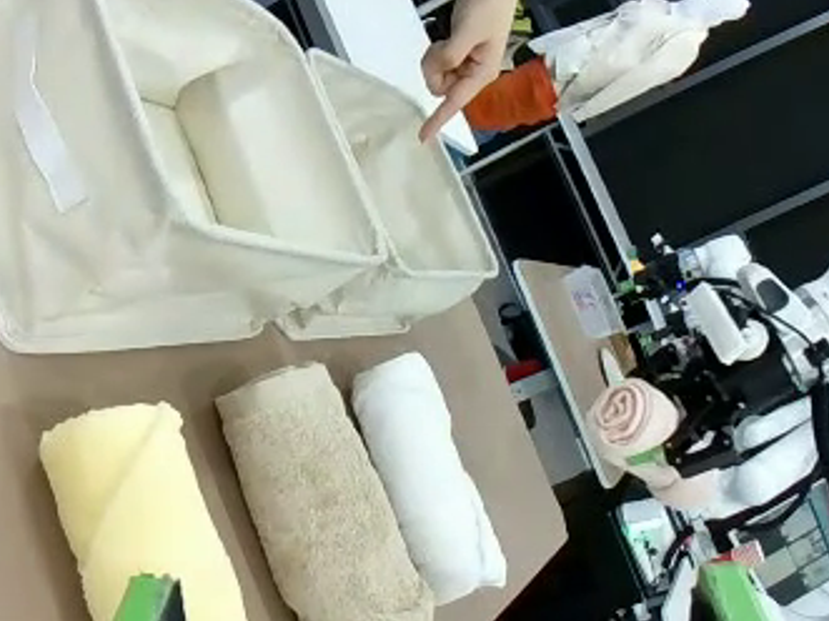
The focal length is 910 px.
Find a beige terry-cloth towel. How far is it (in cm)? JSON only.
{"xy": [349, 582], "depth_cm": 55.9}
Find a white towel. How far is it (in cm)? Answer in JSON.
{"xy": [399, 406], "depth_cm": 77.7}
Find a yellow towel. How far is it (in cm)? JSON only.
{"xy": [133, 512], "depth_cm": 41.7}
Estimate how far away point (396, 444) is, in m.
0.773
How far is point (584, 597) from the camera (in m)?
2.138
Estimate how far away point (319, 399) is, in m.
0.595
